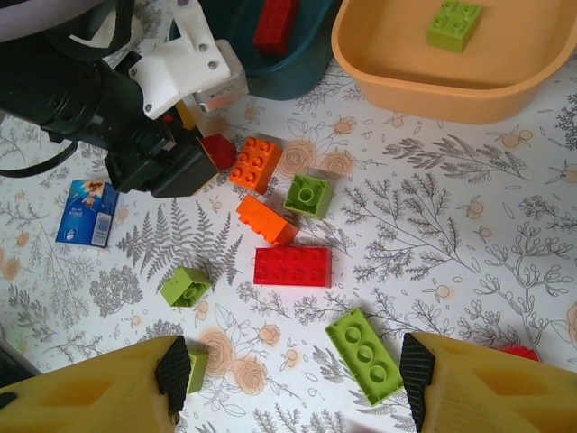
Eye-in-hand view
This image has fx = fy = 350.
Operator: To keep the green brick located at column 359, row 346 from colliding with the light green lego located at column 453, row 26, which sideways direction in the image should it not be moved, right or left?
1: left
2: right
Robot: 2
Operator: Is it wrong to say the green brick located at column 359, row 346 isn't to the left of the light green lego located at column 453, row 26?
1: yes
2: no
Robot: 1
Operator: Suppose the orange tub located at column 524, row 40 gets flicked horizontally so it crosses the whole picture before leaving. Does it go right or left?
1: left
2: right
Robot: 1
